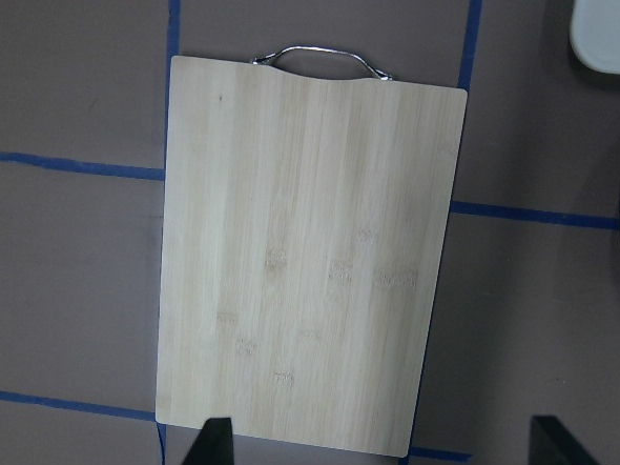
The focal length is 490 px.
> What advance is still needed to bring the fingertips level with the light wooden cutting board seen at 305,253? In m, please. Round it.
0.27
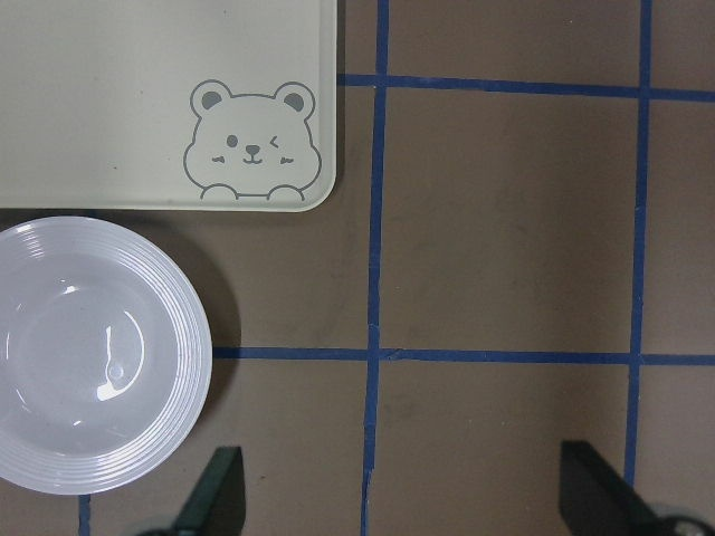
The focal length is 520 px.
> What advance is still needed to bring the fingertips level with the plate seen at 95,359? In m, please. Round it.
0.28
